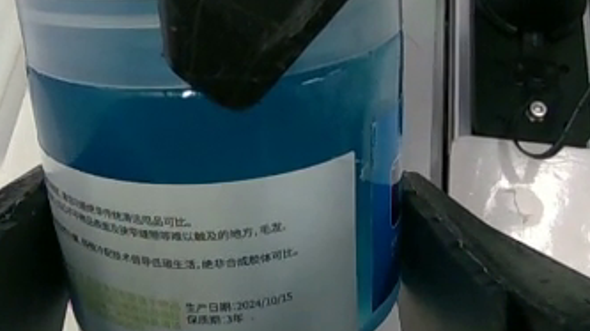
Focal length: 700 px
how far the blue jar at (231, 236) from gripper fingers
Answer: approx. 40 mm
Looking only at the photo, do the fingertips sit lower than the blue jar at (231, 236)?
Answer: no
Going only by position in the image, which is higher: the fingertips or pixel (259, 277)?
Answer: the fingertips
